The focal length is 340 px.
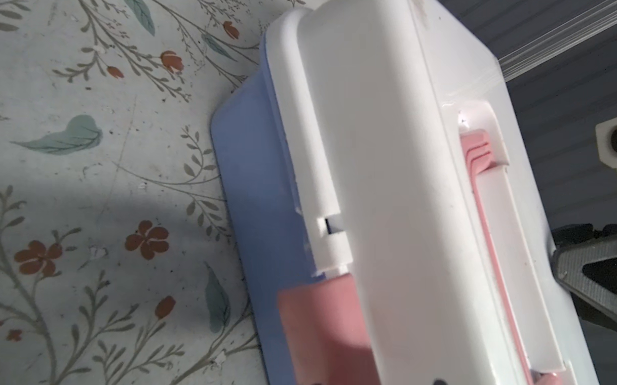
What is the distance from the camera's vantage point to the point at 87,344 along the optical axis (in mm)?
147

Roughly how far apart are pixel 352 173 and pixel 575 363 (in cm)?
15.0

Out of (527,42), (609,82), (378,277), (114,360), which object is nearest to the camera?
(378,277)

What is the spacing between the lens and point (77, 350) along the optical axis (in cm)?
14.4

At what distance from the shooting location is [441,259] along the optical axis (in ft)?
0.34

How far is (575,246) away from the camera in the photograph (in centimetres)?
16.4

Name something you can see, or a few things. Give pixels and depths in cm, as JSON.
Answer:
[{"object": "tool kit", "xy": [395, 167], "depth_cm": 11.4}]

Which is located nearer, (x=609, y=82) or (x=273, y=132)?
(x=273, y=132)

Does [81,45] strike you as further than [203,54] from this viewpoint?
No

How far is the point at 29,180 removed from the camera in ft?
0.50

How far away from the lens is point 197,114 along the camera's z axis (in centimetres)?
20.7

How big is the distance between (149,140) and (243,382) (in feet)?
0.40

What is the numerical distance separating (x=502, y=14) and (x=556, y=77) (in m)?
0.18

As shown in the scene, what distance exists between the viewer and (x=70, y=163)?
6.41 inches

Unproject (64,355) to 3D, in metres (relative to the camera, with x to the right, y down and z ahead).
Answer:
(-0.086, 0.056, 0.142)

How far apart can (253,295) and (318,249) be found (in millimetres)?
71

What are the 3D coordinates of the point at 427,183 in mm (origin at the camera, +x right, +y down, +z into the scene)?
(40, -3, 107)

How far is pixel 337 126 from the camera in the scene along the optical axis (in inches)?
5.09
